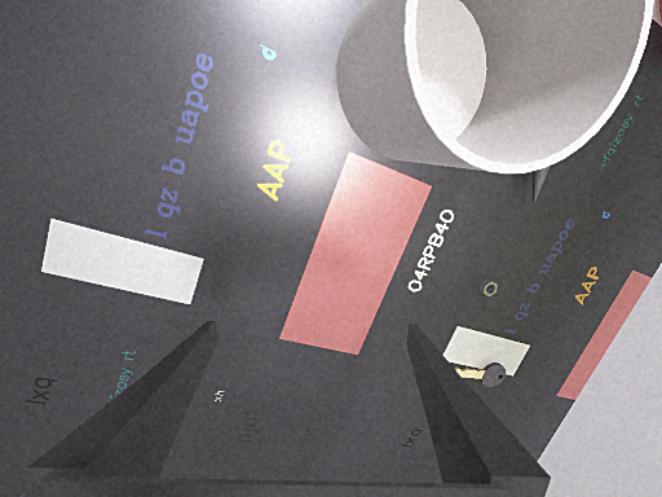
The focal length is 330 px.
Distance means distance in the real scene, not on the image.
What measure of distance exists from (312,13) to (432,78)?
0.067 meters

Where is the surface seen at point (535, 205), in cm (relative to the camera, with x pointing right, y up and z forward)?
(13.3, 2.8, 21.2)

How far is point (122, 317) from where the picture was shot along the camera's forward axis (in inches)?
6.92

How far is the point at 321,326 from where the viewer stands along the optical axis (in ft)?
0.671

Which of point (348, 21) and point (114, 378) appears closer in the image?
point (348, 21)

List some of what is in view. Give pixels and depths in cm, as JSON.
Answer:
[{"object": "mug", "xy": [488, 78], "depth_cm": 17.4}, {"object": "key", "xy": [485, 374], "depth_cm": 24.4}, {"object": "nut", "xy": [490, 289], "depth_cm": 22.3}]

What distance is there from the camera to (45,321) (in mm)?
168

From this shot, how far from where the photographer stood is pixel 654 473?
469mm

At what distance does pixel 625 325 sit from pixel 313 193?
648 mm

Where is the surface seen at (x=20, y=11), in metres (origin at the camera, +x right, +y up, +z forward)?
(-0.124, 0.095, 0.131)

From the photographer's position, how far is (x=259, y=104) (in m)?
0.159

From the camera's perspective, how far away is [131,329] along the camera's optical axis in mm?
179

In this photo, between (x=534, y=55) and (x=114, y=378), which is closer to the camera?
(x=534, y=55)

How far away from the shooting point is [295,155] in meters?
0.170

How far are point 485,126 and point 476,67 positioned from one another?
3.4 centimetres

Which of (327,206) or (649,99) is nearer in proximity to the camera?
(327,206)

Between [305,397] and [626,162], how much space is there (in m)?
0.265

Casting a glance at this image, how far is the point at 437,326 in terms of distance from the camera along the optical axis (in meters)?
0.225
